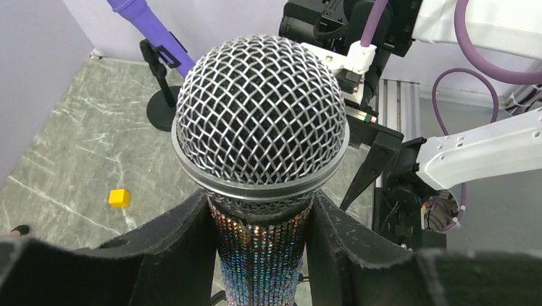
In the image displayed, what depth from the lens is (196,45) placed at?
0.727 meters

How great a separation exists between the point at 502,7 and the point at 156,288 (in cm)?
28.6

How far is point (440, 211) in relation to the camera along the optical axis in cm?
55.8

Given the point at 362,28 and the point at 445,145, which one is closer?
the point at 362,28

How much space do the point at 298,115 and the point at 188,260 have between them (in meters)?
0.053

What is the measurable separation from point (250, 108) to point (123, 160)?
62.7cm

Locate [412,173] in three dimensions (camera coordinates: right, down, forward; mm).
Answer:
(200, 30, 436)

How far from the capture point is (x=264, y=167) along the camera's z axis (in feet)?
0.264

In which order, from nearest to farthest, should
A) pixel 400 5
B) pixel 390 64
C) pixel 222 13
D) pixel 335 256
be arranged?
1. pixel 335 256
2. pixel 400 5
3. pixel 222 13
4. pixel 390 64

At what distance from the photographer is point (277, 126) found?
0.255 feet

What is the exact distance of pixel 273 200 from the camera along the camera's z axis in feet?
0.282

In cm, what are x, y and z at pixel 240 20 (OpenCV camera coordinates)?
(-6.2, -27.3, 64.2)

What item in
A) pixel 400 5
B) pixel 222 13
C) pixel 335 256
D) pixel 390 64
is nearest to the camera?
pixel 335 256

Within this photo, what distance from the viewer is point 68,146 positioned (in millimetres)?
652

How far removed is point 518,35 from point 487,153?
162 mm

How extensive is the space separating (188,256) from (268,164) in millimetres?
38

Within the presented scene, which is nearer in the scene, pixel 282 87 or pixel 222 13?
pixel 282 87

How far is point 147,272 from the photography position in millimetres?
64

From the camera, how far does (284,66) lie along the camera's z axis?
8.0 cm

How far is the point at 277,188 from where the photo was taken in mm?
83

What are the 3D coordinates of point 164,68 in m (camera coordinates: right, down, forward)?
(-0.191, -0.151, 0.561)

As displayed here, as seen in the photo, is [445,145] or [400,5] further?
[445,145]

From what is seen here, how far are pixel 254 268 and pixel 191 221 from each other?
0.119 ft
